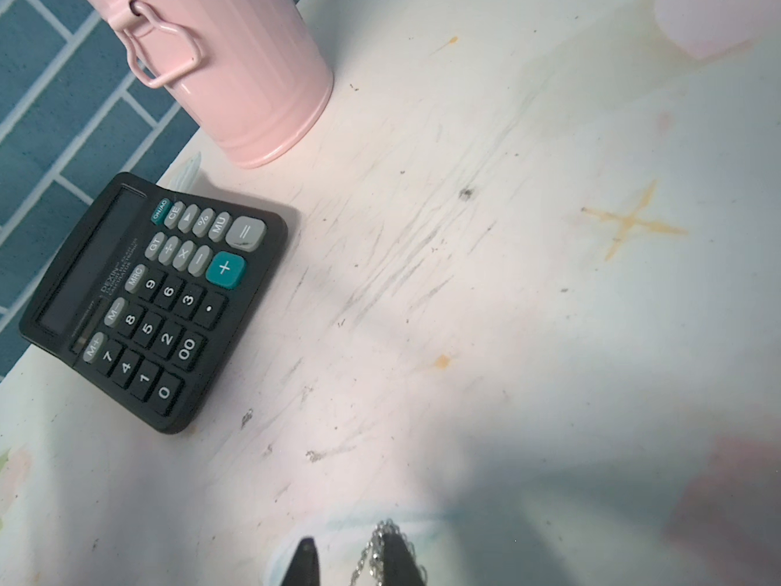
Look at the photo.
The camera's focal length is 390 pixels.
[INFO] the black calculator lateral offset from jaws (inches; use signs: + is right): -4.4
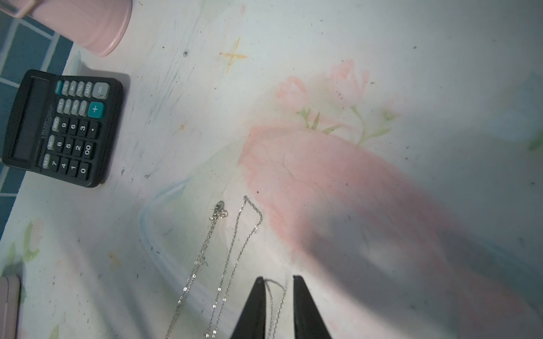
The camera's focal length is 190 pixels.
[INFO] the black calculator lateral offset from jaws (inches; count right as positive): -9.9
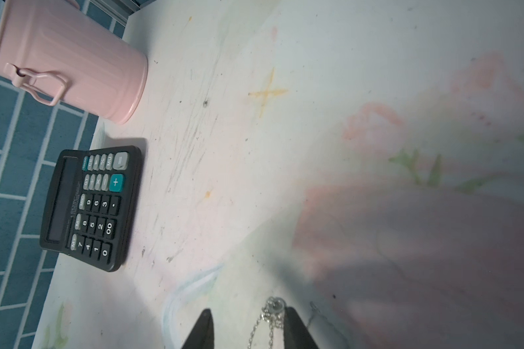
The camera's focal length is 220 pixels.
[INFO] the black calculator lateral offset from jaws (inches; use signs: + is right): -6.7
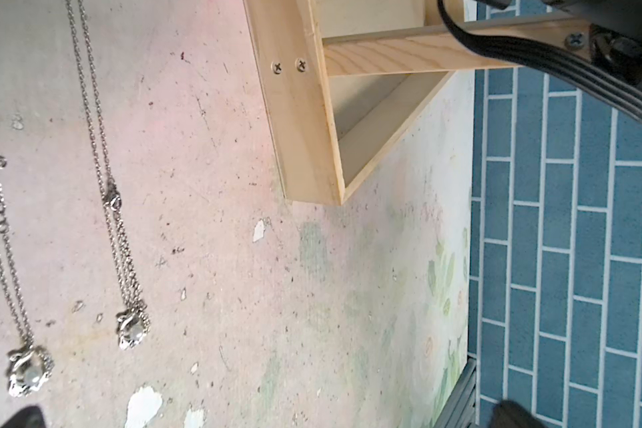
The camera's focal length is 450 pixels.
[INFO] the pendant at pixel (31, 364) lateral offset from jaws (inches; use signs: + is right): -3.1
